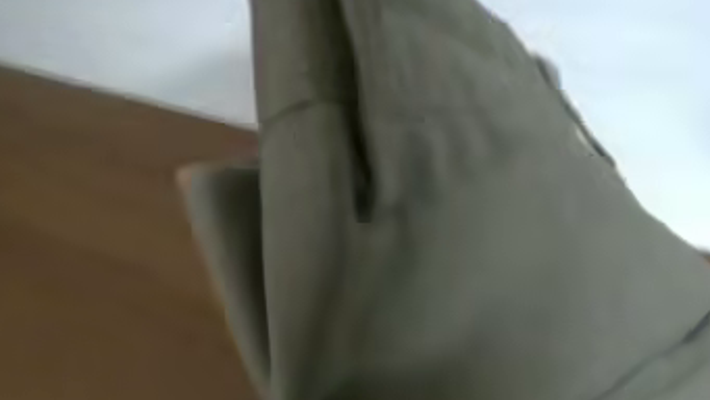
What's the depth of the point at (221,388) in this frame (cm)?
41.8 centimetres
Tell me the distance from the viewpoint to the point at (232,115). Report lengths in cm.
57.2 centimetres
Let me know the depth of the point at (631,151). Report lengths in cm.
43.0 centimetres
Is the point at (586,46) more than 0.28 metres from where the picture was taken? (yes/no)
yes
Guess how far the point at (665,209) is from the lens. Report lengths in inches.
17.8 inches
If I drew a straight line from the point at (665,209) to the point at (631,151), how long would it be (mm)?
52 millimetres
